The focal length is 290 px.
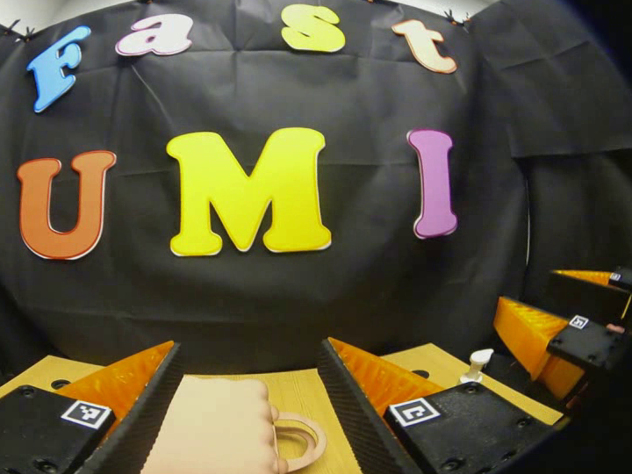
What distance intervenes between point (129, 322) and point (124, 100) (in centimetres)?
59.7

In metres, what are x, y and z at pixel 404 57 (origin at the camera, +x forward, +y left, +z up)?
(0.598, -0.283, 0.552)

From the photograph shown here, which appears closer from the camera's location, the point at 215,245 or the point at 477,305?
the point at 215,245

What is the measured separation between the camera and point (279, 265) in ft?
1.872

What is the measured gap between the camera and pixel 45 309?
0.443m

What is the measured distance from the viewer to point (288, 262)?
574 mm

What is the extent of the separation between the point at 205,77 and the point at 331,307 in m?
0.659

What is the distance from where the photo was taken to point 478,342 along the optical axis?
747mm

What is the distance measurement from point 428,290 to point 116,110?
91.1cm

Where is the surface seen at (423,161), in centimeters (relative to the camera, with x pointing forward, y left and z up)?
(62.7, -27.2, 20.1)

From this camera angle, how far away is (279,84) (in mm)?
533

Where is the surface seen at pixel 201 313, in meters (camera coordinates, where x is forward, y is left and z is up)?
(0.543, 0.240, -0.193)

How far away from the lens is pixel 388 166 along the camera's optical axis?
609 mm

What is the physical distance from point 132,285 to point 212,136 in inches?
16.13

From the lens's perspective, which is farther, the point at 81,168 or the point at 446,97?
the point at 446,97

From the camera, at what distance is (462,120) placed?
0.636 meters

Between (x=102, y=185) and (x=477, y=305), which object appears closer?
(x=102, y=185)

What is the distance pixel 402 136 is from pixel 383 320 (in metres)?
0.503

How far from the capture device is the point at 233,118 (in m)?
0.522

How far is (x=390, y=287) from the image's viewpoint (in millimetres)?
642

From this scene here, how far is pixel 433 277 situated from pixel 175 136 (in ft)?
2.351
